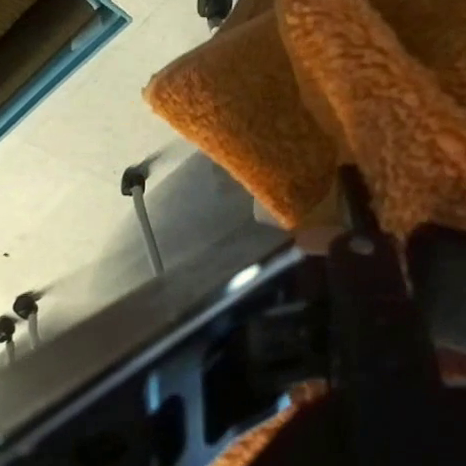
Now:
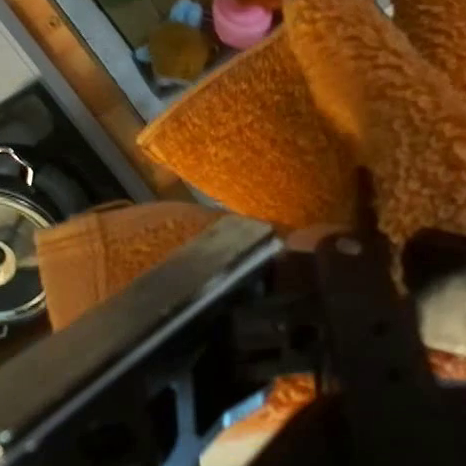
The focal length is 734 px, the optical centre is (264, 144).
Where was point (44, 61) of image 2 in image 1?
out of view
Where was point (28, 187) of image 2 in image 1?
out of view
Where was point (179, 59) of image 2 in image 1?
out of view
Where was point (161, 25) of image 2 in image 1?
out of view
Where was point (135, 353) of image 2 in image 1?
on the gripper
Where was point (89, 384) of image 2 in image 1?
on the gripper
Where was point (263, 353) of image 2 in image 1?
on the gripper
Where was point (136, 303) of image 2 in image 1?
on the gripper
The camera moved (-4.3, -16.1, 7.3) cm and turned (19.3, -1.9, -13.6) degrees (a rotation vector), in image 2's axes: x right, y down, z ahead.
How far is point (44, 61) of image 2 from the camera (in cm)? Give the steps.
Match in image 1: out of view, so can't triangulate
Depth ≈ 44.4 cm
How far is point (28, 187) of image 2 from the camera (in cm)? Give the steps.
Match in image 1: out of view, so can't triangulate
Depth ≈ 45.4 cm
